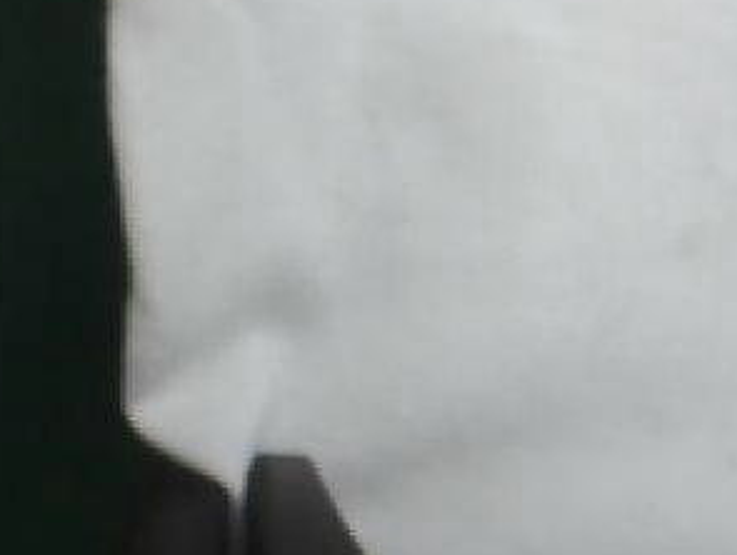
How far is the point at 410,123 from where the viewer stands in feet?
0.405

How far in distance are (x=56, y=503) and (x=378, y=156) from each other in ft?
0.189

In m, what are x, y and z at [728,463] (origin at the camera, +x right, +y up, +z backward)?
(0.038, -0.020, -0.140)

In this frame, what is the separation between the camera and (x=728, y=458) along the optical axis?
0.459 feet

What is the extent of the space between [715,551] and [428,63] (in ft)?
0.206

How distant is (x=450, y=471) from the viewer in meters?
0.133

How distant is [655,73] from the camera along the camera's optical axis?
0.130m

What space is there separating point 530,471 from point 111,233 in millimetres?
52

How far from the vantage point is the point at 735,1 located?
13.1cm

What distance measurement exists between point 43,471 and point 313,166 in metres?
0.051

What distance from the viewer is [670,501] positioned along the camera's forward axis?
140 millimetres

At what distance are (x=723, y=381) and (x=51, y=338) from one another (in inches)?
2.88

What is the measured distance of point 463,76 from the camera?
0.124 meters

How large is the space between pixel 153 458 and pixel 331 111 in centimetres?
4.5

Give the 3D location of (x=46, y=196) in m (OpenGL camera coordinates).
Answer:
(-0.035, 0.009, -0.132)

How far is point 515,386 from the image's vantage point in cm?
13.1

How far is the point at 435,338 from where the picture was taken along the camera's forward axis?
128mm

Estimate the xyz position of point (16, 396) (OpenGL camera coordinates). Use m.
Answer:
(-0.040, -0.014, -0.139)
